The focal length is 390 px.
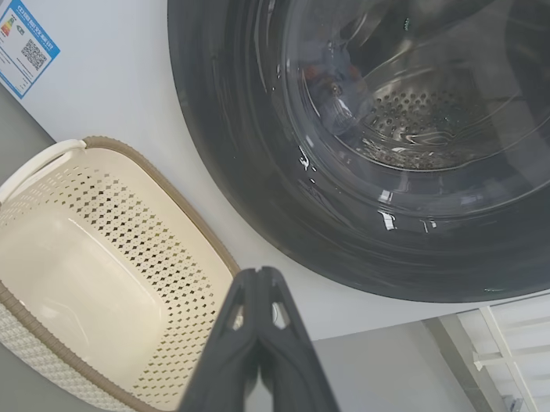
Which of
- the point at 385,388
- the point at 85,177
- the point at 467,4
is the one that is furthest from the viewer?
the point at 385,388

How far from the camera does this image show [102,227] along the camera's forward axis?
0.486m

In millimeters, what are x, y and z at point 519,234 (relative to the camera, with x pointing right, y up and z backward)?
(224, -27, -346)

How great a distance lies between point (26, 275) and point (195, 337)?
0.675 feet

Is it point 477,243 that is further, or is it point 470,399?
point 470,399

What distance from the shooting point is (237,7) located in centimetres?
30.1

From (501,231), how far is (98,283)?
18.03 inches

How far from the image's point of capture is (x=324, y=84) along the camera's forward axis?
358 millimetres

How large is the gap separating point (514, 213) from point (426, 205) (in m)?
0.076

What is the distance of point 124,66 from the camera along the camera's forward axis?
378 millimetres

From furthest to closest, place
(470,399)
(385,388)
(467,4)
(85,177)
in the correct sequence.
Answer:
(470,399), (385,388), (85,177), (467,4)

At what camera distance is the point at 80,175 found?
16.60 inches

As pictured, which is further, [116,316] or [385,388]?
[385,388]

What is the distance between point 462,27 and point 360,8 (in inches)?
3.31

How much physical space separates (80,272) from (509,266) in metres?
0.474

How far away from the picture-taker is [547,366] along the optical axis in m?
1.354

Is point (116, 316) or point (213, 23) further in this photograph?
point (116, 316)

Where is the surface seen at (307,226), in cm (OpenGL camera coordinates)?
(3.3, -2.2, -39.5)

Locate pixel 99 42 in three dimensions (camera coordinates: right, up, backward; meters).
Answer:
(-0.174, 0.162, -0.369)

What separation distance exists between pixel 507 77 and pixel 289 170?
20.3cm

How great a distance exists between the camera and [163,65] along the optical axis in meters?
0.367

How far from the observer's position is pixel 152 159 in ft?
1.441

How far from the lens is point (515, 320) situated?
4.323ft
